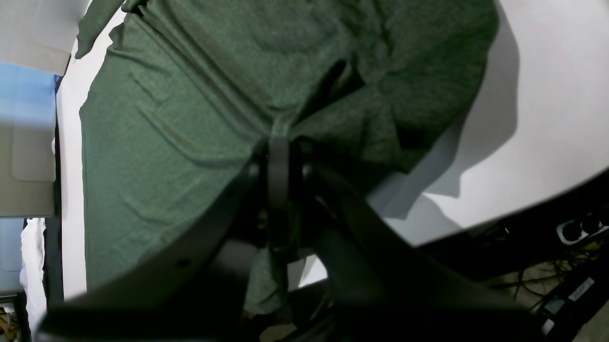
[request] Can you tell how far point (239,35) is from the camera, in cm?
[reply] Point (239,35) sits about 23.4 cm away.
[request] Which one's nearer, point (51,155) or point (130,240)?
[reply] Going with point (130,240).
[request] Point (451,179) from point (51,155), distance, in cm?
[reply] 104.6 cm
